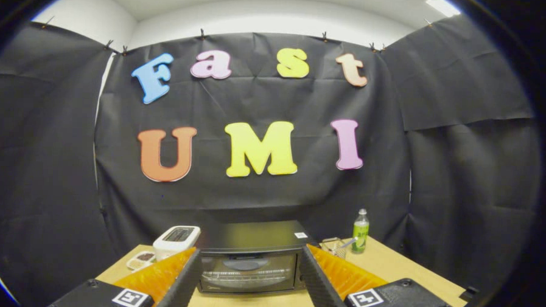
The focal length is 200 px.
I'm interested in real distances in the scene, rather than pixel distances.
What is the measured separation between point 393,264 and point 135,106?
4.811 feet

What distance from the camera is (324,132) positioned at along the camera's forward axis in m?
1.006

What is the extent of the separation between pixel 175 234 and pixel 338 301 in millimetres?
629

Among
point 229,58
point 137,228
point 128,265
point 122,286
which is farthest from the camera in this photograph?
point 229,58

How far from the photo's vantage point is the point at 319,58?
1118mm

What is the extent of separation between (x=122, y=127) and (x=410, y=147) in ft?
5.484

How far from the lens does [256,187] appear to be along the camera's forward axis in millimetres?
903

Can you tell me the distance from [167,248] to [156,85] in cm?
99.4

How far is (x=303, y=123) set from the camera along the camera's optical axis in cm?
101.4

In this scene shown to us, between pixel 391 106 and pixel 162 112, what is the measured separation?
1337 millimetres

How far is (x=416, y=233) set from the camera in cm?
86.5

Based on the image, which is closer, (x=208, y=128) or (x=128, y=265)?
(x=128, y=265)

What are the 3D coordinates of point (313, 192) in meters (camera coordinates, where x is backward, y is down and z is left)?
(-0.920, 0.207, -0.197)

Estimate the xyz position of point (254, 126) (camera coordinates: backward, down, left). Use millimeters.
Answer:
(-979, -157, 91)

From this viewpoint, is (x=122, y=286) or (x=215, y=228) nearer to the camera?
(x=122, y=286)

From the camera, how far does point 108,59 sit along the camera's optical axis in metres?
0.872

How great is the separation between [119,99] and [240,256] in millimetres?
1172

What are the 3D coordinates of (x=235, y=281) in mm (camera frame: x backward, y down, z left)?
(-393, 365, 87)

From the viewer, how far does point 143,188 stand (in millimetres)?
807

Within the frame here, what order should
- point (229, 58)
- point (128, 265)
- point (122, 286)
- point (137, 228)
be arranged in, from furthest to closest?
point (229, 58), point (137, 228), point (128, 265), point (122, 286)

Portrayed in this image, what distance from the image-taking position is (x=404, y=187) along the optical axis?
98.2cm

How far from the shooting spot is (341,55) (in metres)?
1.139

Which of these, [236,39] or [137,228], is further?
[236,39]
